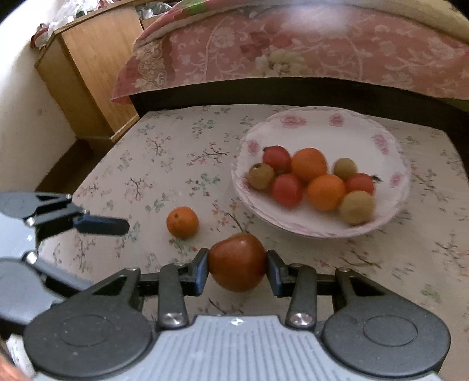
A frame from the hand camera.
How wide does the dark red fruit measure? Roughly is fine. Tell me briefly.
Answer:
Approximately 4 centimetres.
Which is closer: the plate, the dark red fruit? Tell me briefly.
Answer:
The dark red fruit, I think.
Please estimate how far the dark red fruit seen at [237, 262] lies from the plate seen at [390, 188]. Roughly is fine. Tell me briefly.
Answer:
Looks like 16 centimetres.
